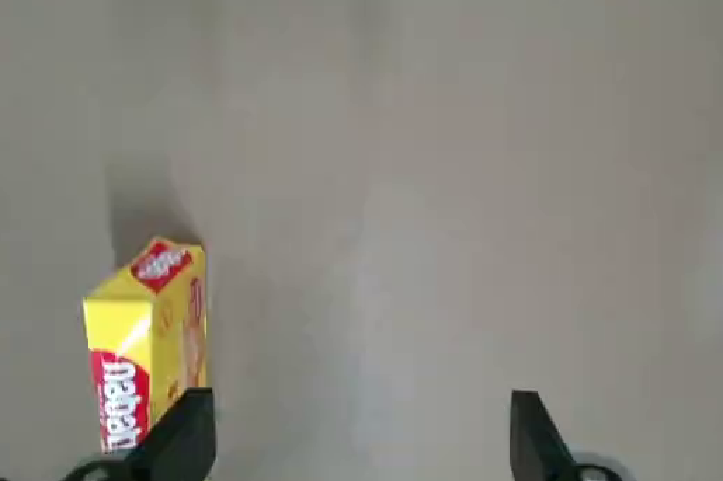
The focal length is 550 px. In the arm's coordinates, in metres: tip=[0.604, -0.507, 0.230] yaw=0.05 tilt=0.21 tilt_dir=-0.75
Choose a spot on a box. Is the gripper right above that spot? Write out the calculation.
Box: pixel (146, 344)
Where the gripper would land: (337, 208)
Offset right in the picture ~ -0.108 m
Offset up in the picture ~ -0.048 m
Picture right, in the arm's axes = (cos(yaw), sin(yaw)) = (cos(0.05), sin(0.05)) = (0.999, 0.050)
Picture up, in the arm's axes = (-sin(yaw), cos(yaw)) = (-0.050, 0.999)
Move = offset right * picture right + offset up * picture up = -0.108 * (0.999, 0.050) + (-0.048) * (-0.050, 0.999) = (-0.105, -0.053) m
New position = tip + move = (0.604, -0.507) + (-0.105, -0.053) = (0.499, -0.560) m
Distance to move = sqrt((-0.105)**2 + (-0.053)**2) = 0.118 m
Lined up (within 0.02 m)? 0.118 >= 0.02, so no
